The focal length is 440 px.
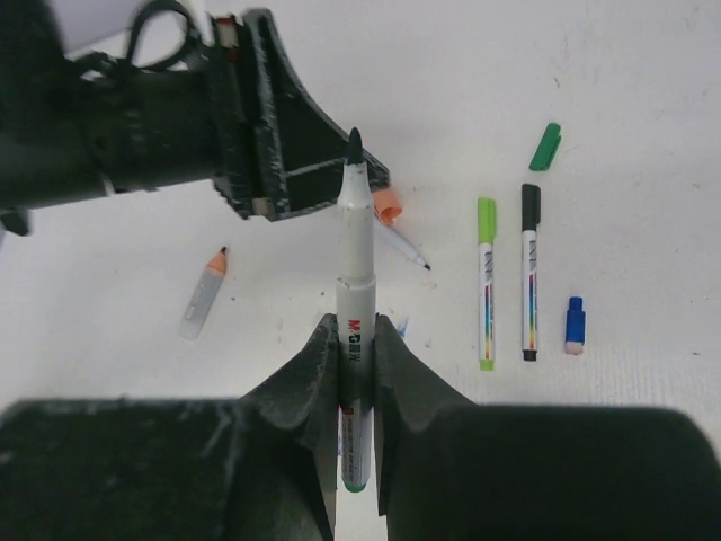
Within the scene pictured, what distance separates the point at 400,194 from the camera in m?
0.406

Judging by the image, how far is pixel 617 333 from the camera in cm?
30.0

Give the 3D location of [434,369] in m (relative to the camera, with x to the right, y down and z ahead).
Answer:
(0.057, 0.075, 0.345)

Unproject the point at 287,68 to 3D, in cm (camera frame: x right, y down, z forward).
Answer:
(-3.7, -10.1, 21.4)

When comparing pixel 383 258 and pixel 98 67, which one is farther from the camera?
pixel 383 258

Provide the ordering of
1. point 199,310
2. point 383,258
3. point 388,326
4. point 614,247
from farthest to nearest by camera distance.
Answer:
point 199,310 → point 383,258 → point 614,247 → point 388,326

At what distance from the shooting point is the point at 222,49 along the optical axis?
19.6cm

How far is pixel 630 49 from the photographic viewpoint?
0.357 meters

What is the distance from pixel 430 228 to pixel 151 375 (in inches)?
13.15

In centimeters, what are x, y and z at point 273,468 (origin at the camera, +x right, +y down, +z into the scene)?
(-1.0, 2.2, 4.9)

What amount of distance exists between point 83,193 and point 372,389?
0.172 m

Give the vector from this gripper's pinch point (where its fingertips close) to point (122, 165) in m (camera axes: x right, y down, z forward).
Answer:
(-0.111, -0.068, 0.054)

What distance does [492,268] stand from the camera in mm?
346

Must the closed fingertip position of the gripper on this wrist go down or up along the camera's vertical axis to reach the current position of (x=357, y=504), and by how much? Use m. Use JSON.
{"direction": "down", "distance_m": 0.162}

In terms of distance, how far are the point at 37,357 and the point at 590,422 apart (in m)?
0.690

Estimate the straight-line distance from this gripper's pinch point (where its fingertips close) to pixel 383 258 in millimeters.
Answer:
247

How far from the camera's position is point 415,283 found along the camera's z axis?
0.374 m

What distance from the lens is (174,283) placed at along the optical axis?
495mm

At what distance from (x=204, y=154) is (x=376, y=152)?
240 millimetres

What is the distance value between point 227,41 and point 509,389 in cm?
28.1

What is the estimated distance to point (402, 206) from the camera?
0.401 meters

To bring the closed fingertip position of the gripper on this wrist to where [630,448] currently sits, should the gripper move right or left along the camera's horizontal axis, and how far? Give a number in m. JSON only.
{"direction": "right", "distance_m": 0.021}

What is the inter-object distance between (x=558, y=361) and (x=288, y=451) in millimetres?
304

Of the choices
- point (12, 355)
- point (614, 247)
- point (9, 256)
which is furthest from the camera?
point (9, 256)

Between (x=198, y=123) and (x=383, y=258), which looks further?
(x=383, y=258)

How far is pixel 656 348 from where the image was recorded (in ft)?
0.945

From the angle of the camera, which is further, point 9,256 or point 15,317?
point 9,256
